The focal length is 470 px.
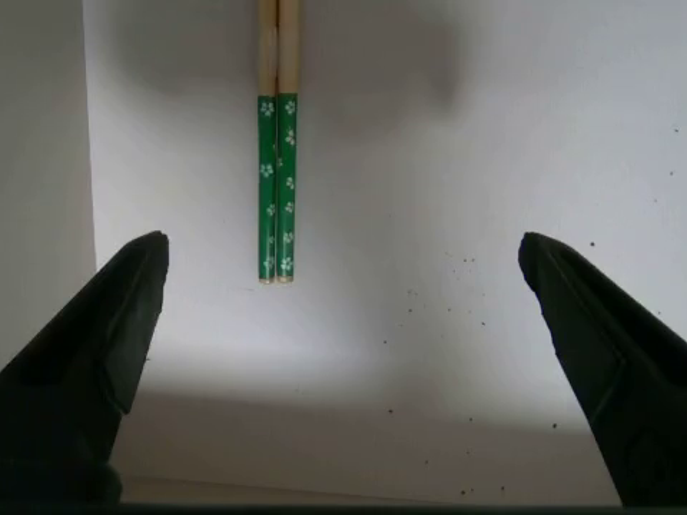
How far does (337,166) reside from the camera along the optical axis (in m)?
0.186

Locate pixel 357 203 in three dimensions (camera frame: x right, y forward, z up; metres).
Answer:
(0.005, 0.193, 0.022)

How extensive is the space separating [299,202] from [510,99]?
0.090 metres

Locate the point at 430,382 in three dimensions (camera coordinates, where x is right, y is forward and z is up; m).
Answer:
(0.041, 0.229, -0.061)

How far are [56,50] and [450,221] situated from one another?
0.155 meters

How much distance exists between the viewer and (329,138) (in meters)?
0.182

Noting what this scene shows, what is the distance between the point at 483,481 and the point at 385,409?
0.074 m

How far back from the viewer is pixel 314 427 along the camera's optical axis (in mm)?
236

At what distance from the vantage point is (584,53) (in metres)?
0.177

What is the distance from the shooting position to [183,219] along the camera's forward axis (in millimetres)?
189

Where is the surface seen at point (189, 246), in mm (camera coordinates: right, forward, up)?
(-65, 194, 5)

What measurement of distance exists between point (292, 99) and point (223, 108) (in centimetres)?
2.6

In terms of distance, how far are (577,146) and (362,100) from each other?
0.286 feet

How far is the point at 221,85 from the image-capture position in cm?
17.0

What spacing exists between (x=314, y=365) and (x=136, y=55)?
0.150 metres

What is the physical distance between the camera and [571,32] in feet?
0.569

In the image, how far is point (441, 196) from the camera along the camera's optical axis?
0.194 m

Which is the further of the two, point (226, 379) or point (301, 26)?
point (226, 379)

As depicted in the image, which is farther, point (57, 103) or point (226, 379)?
point (226, 379)

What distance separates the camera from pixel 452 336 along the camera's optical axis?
220 millimetres
